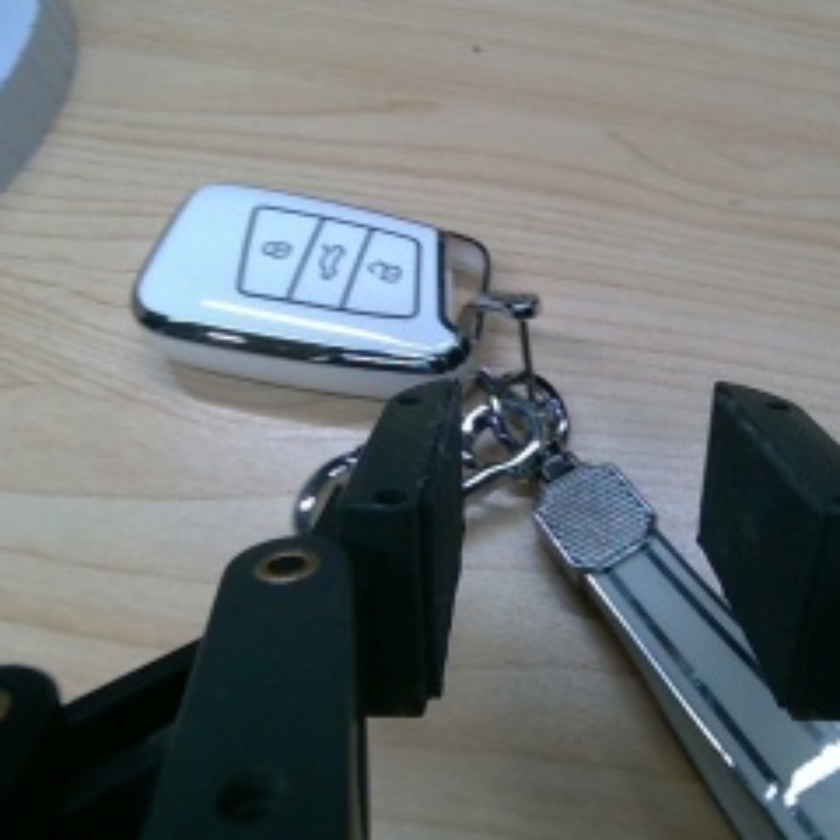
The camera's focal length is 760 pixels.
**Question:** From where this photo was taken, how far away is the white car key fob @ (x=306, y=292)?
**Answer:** Close to 0.139 meters.

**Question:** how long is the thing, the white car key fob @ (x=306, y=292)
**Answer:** About 0.065 meters.

